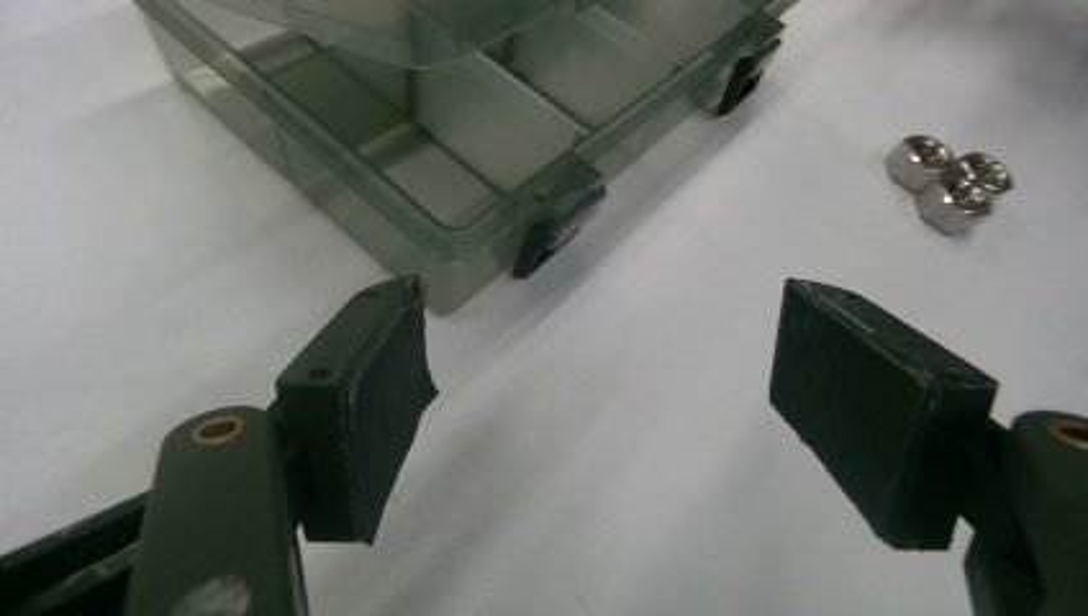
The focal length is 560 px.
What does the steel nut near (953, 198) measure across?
2.2 centimeters
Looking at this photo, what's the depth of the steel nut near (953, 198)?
20.8 centimeters
